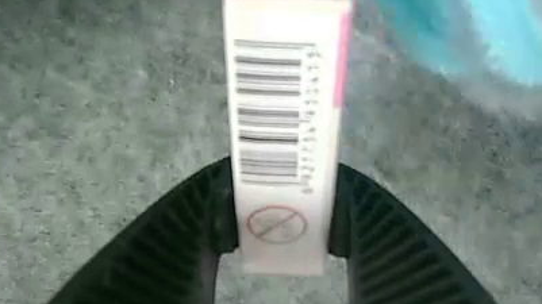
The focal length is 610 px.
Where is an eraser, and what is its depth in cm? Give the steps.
Position in the image: (284, 97)
Edges: (229, 106), (341, 111)
Span in pixels = √((341 - 229)² + (111 - 106)²) = 112 px
Physical span ≈ 1.9 cm
Distance from the camera = focal length × physical span / span in pixels = 610 × 1.9 / 112 = 10.3 cm
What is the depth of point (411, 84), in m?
0.184
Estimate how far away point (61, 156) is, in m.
0.186
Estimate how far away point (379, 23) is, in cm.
17.8
